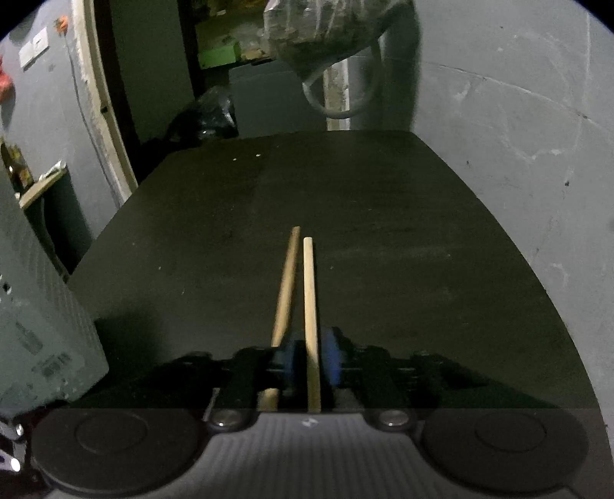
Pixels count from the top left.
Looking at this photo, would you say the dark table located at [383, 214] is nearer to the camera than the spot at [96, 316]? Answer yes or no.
no

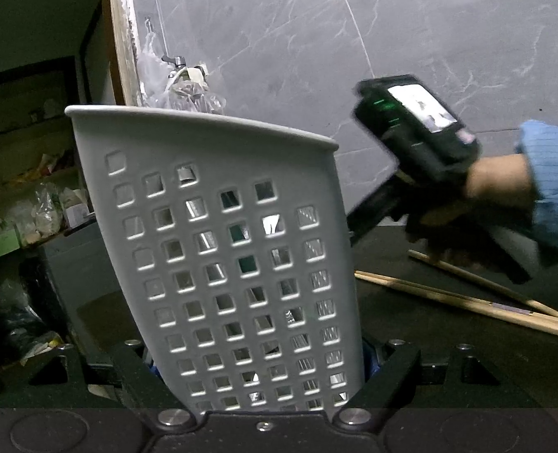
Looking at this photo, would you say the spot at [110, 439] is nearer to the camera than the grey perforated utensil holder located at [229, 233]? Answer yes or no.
yes

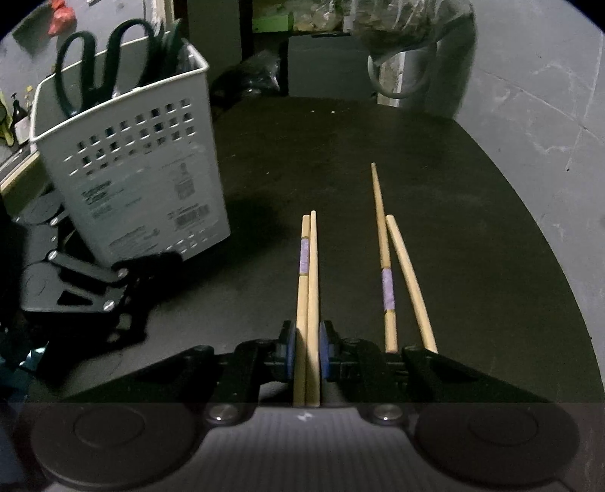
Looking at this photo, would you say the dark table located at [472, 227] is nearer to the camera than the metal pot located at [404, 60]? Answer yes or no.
yes

